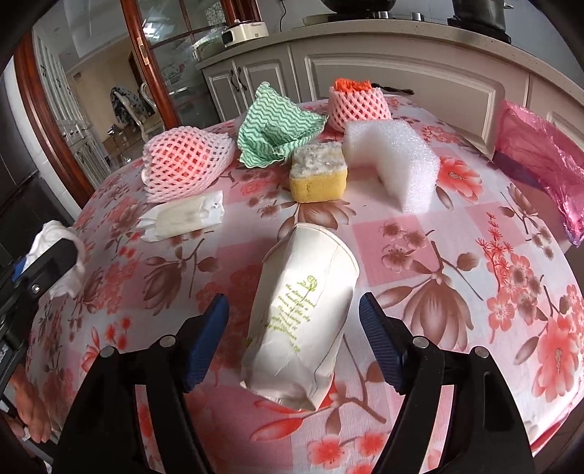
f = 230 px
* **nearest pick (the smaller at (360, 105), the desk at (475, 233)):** the desk
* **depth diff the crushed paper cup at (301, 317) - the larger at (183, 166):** -10.4 cm
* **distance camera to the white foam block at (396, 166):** 16.3 cm
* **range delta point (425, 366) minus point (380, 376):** -4.6 cm
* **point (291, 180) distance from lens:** 18.9 cm
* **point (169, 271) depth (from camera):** 18.5 cm
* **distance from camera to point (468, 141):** 23.9 cm
